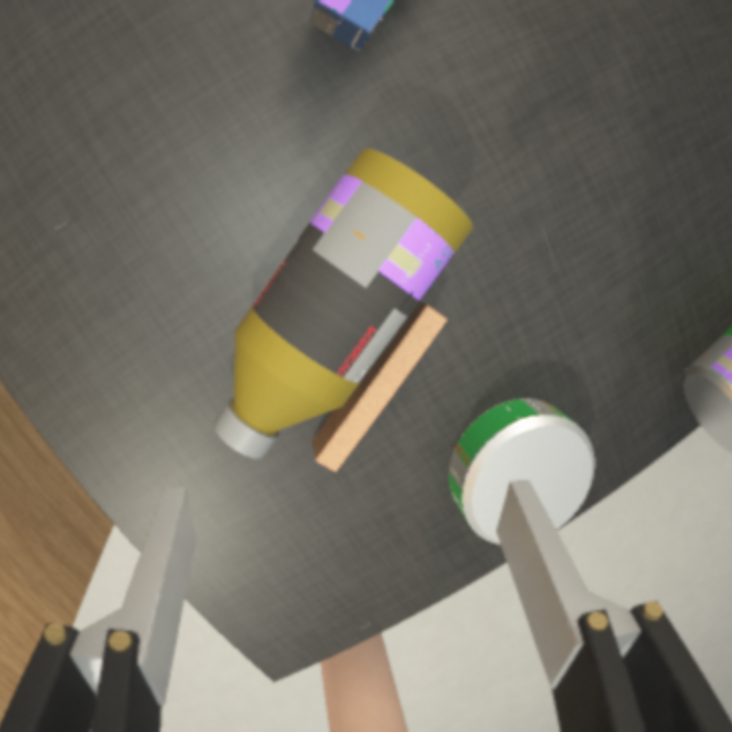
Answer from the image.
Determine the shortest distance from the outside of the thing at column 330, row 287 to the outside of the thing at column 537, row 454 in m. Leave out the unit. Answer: 0.080
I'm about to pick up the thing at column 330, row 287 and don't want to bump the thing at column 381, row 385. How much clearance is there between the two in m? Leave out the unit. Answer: 0.008
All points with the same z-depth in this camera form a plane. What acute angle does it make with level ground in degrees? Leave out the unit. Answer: 20
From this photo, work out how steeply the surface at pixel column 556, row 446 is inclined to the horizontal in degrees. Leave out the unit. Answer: 0
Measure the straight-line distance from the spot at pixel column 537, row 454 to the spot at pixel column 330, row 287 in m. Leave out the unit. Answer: 0.153
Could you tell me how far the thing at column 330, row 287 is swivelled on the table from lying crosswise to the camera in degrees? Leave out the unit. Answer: 53
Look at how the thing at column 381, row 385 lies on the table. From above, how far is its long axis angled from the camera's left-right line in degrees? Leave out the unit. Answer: 54
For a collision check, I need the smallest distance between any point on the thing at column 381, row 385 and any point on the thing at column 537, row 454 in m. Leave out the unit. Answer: 0.058
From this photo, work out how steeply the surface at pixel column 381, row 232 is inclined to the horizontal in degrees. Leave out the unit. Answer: 14
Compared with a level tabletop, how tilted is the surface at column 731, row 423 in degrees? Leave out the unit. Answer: 90
